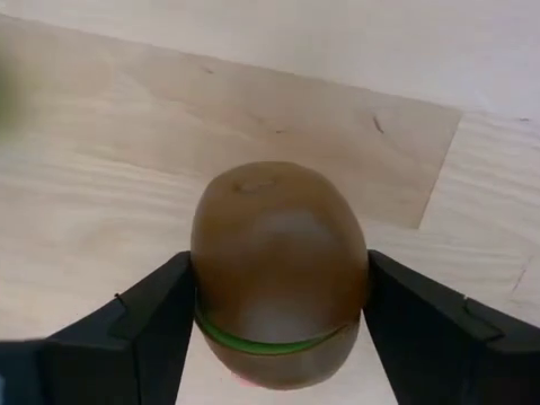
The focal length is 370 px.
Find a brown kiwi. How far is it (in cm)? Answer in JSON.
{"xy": [276, 270], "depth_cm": 8.0}
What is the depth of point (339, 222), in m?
0.08
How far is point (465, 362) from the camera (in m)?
0.06
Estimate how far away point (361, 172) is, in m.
0.14
